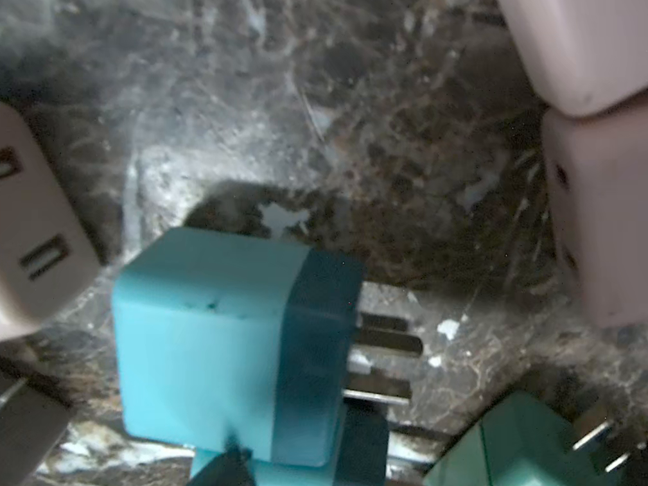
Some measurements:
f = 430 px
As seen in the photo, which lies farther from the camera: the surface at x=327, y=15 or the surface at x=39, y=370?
the surface at x=39, y=370
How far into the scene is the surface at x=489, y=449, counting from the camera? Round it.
about 11 centimeters
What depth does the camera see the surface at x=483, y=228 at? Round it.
about 10 centimeters
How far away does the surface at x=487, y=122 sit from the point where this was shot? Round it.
about 9 centimeters
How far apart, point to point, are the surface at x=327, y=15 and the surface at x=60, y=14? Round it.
about 5 centimeters
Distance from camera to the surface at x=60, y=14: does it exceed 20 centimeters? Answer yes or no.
no
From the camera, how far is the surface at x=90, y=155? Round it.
about 11 centimeters
